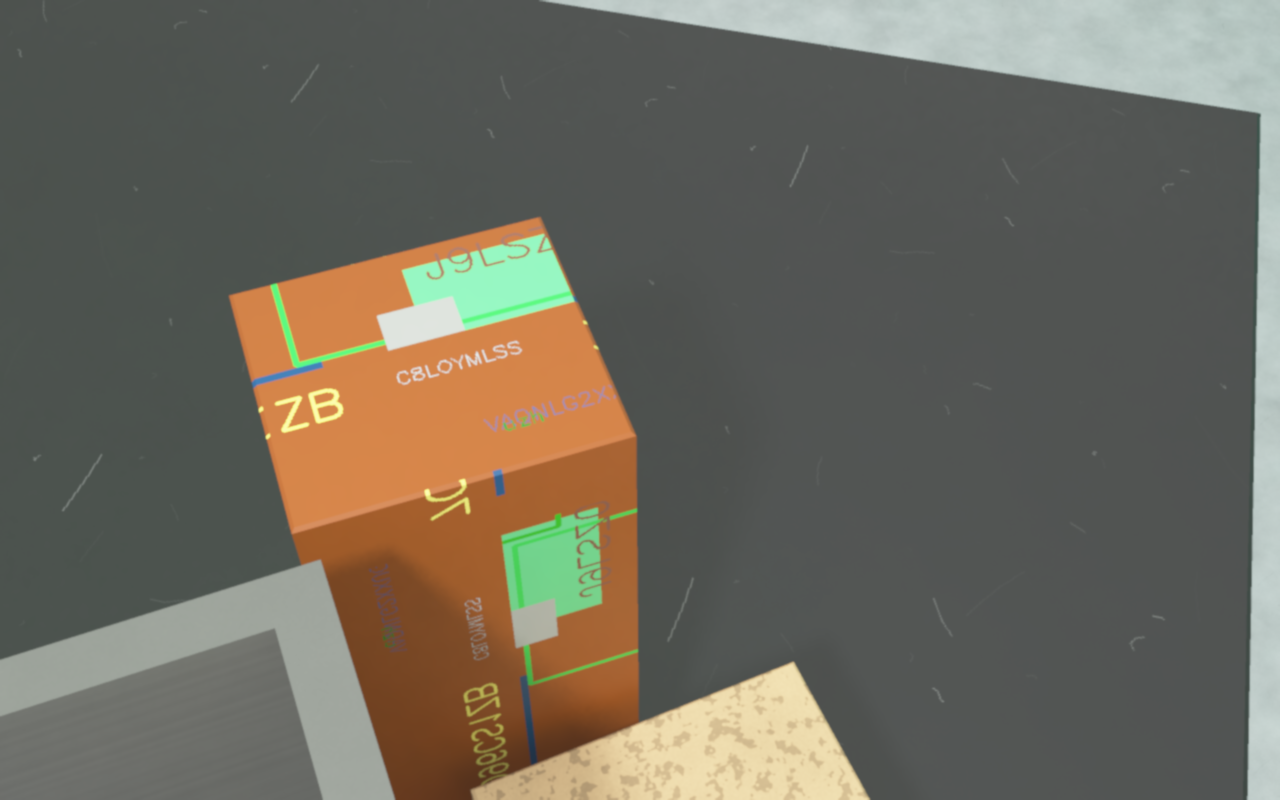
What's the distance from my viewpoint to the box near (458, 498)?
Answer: 331 mm
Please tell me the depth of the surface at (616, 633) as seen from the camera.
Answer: 395 mm
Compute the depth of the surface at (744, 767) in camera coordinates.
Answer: 415 mm
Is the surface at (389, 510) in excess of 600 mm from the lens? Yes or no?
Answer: no
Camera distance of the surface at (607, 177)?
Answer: 665 mm
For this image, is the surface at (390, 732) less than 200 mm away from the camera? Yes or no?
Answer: no
